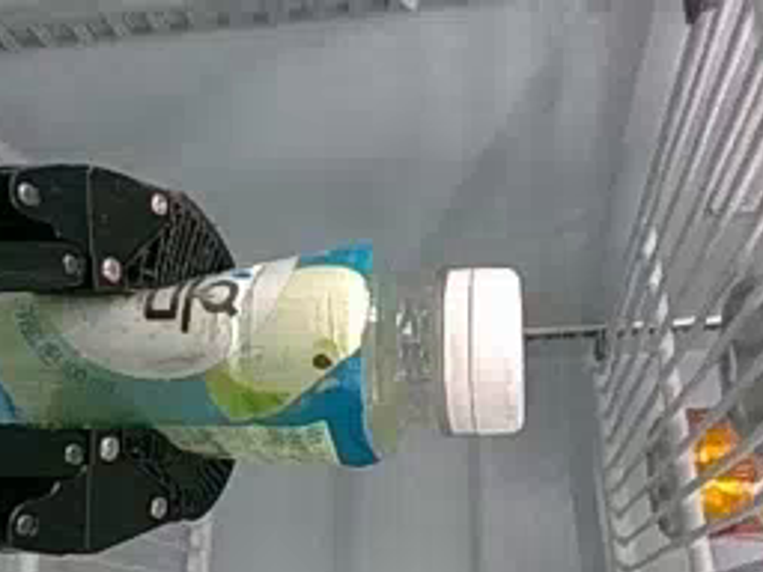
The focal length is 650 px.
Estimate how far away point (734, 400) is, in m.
0.20
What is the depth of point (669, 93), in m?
0.26
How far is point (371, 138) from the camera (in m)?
0.28
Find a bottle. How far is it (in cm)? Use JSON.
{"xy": [284, 358], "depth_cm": 14.4}
